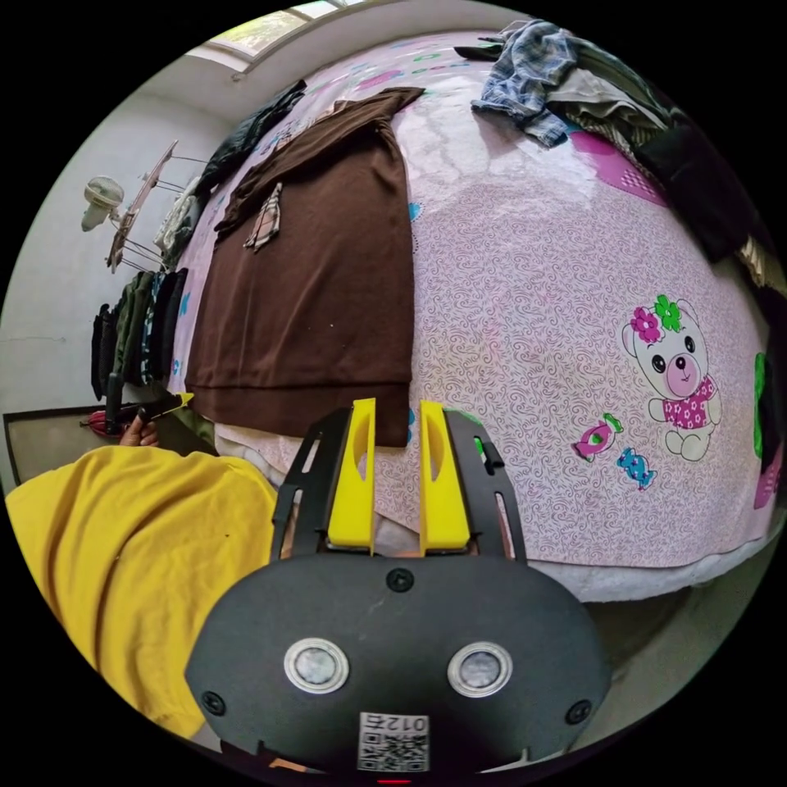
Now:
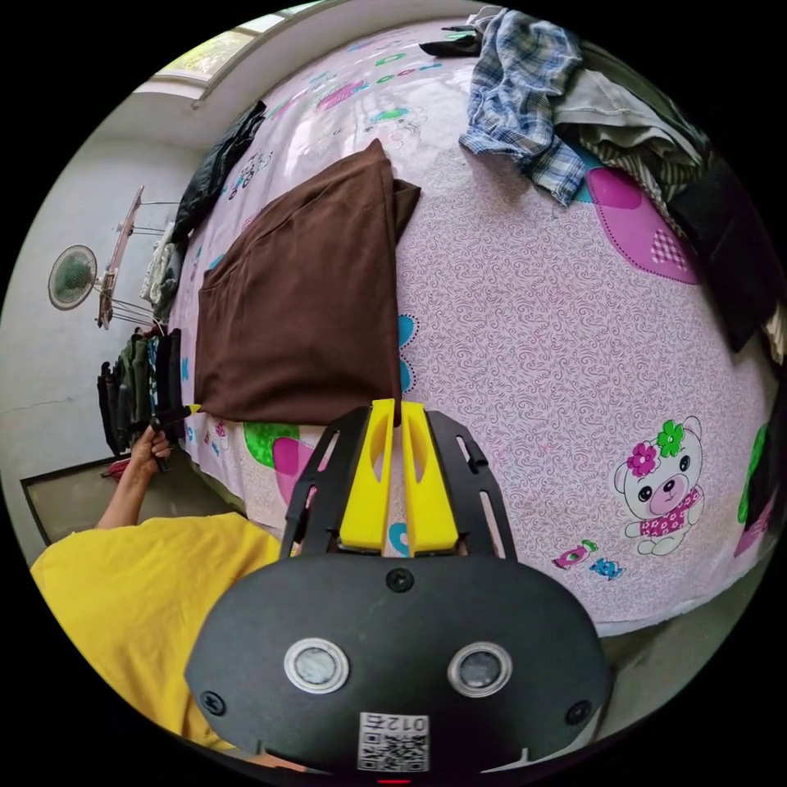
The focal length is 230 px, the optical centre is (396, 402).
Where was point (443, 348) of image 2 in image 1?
[444, 225]
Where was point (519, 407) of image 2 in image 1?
[512, 264]
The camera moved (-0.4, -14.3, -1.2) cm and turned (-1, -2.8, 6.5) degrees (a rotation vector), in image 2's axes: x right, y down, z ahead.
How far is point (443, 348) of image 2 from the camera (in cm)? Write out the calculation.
Same point in image 1: (444, 225)
Lens distortion: too large to triangulate
Depth by eye ≈ 20.0 cm
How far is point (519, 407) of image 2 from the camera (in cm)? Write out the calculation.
Same point in image 1: (512, 264)
Lens distortion: too large to triangulate
Depth by eye ≈ 17.5 cm
